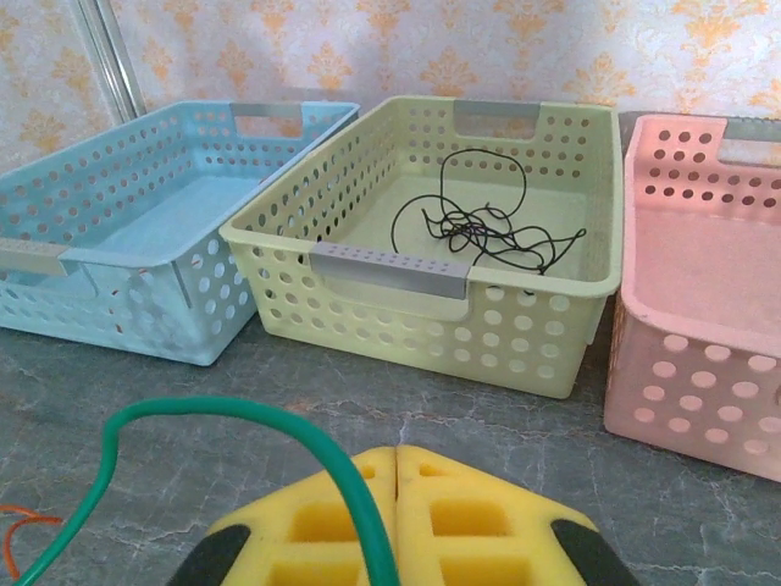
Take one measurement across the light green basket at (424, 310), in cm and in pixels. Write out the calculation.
Real size ≈ 20.4 cm
Edge pixels: (221, 228), (620, 254)
Size in the image = sqrt((620 - 221)^2 + (254 - 228)^2) = 400 px
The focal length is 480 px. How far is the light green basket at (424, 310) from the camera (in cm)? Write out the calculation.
Distance from the camera = focal length * real size / size in the image = 480 * 20.4 / 400 = 24.5 cm
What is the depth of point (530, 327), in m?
0.229
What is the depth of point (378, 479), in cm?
7.7
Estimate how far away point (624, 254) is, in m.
0.219
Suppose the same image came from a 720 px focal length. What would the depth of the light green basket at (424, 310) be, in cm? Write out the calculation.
Distance from the camera = focal length * real size / size in the image = 720 * 20.4 / 400 = 36.7 cm
